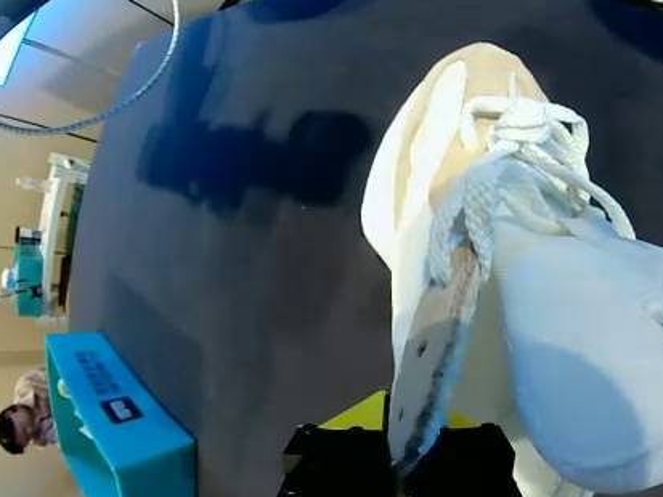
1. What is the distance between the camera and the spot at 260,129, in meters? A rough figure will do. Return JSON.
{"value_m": 0.37}
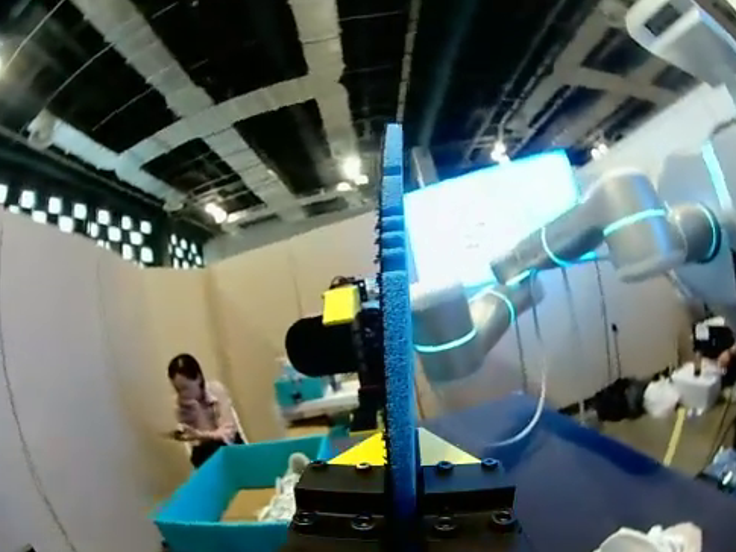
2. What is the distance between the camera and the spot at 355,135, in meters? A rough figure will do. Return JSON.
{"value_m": 4.77}
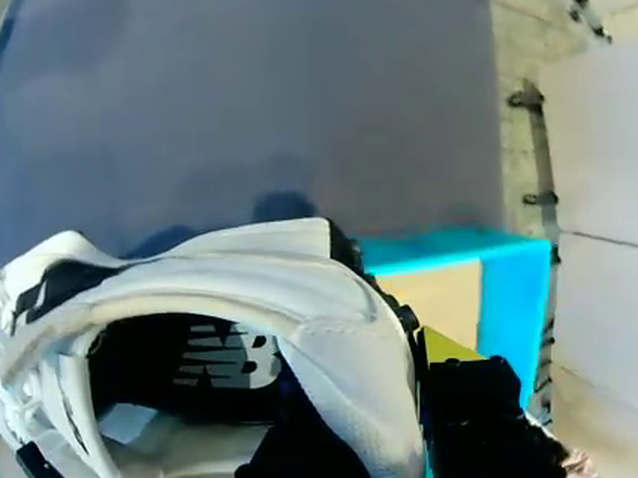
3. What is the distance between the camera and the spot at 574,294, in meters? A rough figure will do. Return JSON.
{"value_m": 1.16}
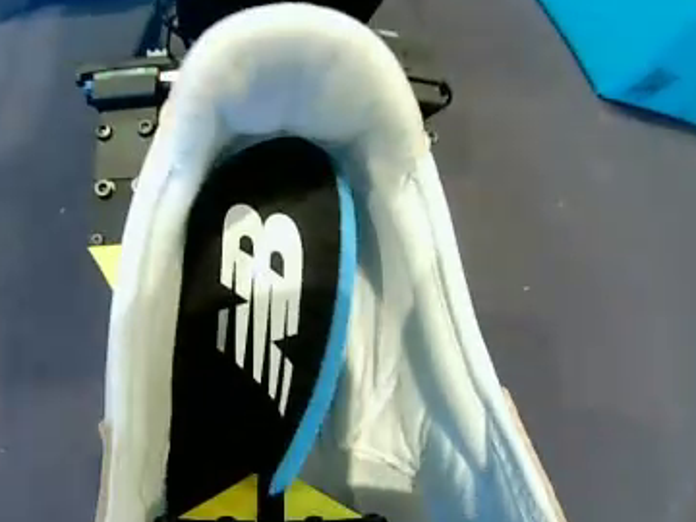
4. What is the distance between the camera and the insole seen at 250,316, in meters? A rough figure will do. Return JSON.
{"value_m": 0.10}
